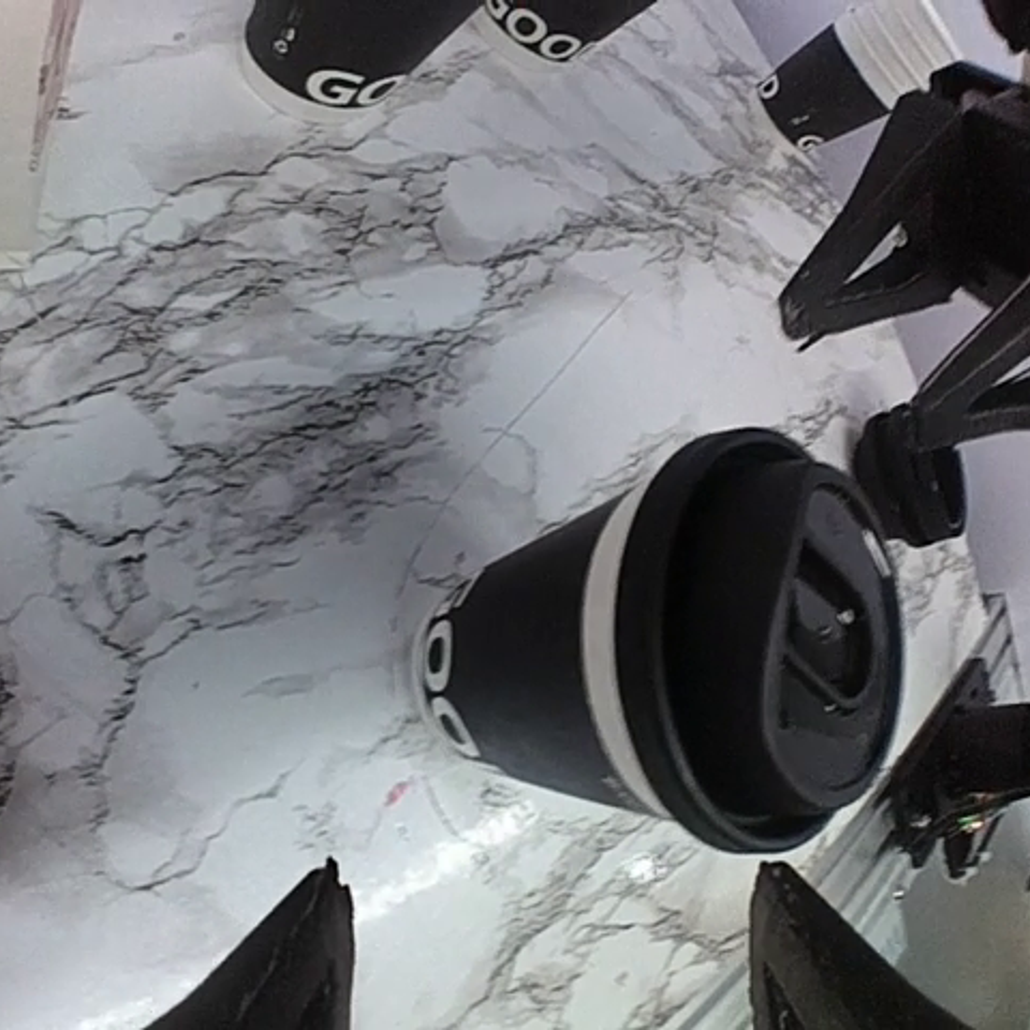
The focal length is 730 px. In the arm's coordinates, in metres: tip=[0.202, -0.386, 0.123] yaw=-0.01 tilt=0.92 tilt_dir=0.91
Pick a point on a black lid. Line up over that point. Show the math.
Black lid: pixel (756, 606)
Going straight down, the gripper lands at: (292, 811)
Error right in the image ≈ 0.038 m
Error up in the image ≈ 0.045 m
Image right, in the arm's axes = (cos(yaw), sin(yaw)) = (cos(-0.01), sin(-0.01)) = (1.000, -0.010)
Image up, in the arm's axes = (-sin(yaw), cos(yaw)) = (0.010, 1.000)
Move = error right × image right + error up × image up = 0.038 × (1.000, -0.010) + 0.045 × (0.010, 1.000) = (0.038, 0.045) m
New position = tip + move = (0.202, -0.386) + (0.038, 0.045) = (0.240, -0.341) m
Distance to move = √(0.038² + 0.045²) = 0.059 m
Lined up already (within 0.02 m)? 0.059 ≥ 0.02, so no
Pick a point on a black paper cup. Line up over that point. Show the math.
Black paper cup: pixel (685, 659)
Going straight down, the gripper lands at: (292, 811)
Error right in the image ≈ 0.033 m
Error up in the image ≈ 0.037 m
Image right, in the arm's axes = (cos(yaw), sin(yaw)) = (cos(-0.01), sin(-0.01)) = (1.000, -0.010)
Image up, in the arm's axes = (-sin(yaw), cos(yaw)) = (0.010, 1.000)
Move = error right × image right + error up × image up = 0.033 × (1.000, -0.010) + 0.037 × (0.010, 1.000) = (0.033, 0.037) m
New position = tip + move = (0.202, -0.386) + (0.033, 0.037) = (0.235, -0.349) m
Distance to move = √(0.033² + 0.037²) = 0.050 m
Lined up already (within 0.02 m)? 0.050 ≥ 0.02, so no
